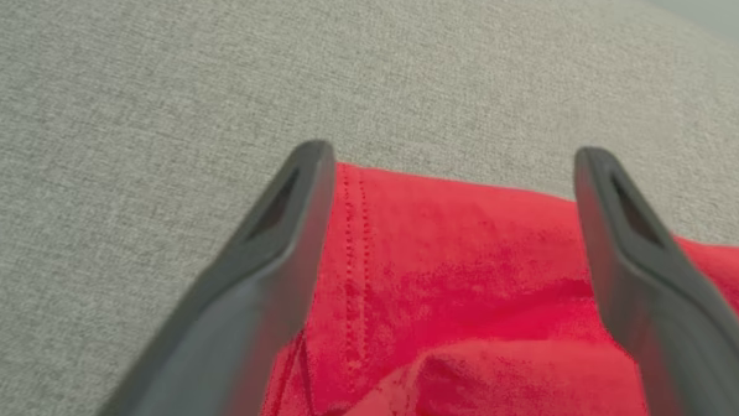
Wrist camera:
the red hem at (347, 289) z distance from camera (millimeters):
164
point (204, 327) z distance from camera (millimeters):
76
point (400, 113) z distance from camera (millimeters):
237
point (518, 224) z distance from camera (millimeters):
181
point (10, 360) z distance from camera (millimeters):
153
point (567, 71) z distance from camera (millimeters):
295
